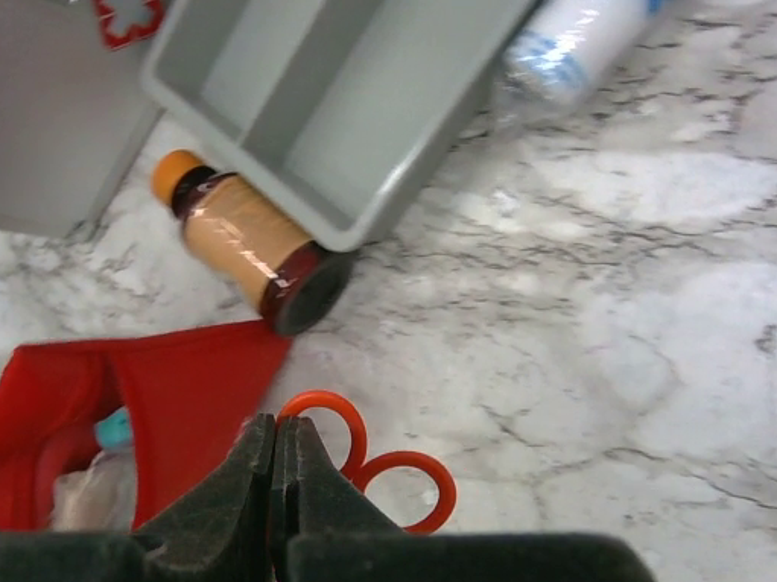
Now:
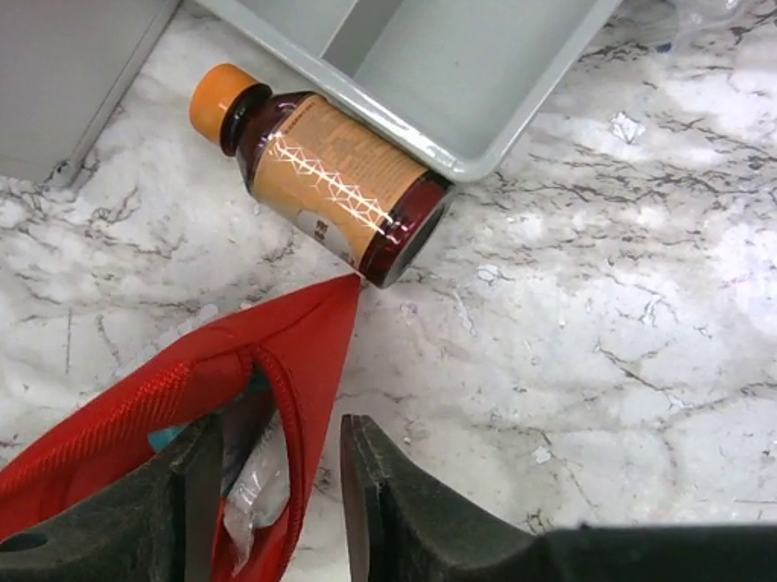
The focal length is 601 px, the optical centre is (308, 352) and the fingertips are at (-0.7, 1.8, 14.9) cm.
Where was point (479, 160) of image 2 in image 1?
[349, 233]
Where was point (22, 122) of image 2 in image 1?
[37, 195]
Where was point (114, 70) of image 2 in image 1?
[117, 150]
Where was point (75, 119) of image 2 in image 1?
[85, 190]
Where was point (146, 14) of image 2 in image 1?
[138, 108]
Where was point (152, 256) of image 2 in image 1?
[142, 299]
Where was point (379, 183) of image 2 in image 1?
[267, 250]
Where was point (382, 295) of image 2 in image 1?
[304, 342]
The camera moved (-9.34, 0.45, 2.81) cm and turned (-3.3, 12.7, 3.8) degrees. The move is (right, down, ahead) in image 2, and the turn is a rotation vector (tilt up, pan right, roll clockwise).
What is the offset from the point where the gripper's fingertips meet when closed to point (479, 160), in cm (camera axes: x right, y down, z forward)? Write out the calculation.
In image 1: (349, 233)
Lens distortion: small
Without the rotation = (349, 233) rotated by (3.3, -12.7, -3.8) degrees = (205, 197)
Parallax in x = 205 - 479 = -274 px
Pixels from centre = 205 - 308 = -103 px
Depth = (focal length × move right - pixels from centre × move ahead) / parallax = (601 × (-9.34) - (-103) × 2.81) / (-274) = (-5613.34 - (-289.43)) / (-274) = -5323.91 / (-274) = 19.4 cm
Right of the camera = (x - centre x) × depth / focal length = (479 - 308) × 19.4 / 601 = 5.5 cm
Down from the camera = (y - centre y) × depth / focal length = (160 - 352) × 19.4 / 601 = -6.2 cm
From the fingertips = (right, down, depth) - fingertips = (5.5, -6.2, 19.4) - (-0.7, 1.8, 14.9) = (6.2, -8.0, 4.5) cm
Between the fingers? no
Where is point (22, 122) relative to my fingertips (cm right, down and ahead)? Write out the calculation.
In image 1: (37, 195)
Lens distortion: small
Without the rotation = (37, 195) rotated by (3.3, -12.7, -3.8) degrees = (-165, 158)
Parallax in x = -165 - 22 = -187 px
Pixels from centre = -165 - 308 = -473 px
Depth = (focal length × move right - pixels from centre × move ahead) / parallax = (601 × (-9.34) - (-473) × 2.81) / (-187) = (-5613.34 - (-1329.13)) / (-187) = -4284.21 / (-187) = 22.9 cm
Right of the camera ≈ -11.1 cm
Down from the camera ≈ -8.9 cm
From the fingertips = (right, down, depth) - fingertips = (-11.1, -8.9, 22.9) - (-0.7, 1.8, 14.9) = (-10.4, -10.7, 8.0) cm
Between the fingers? no
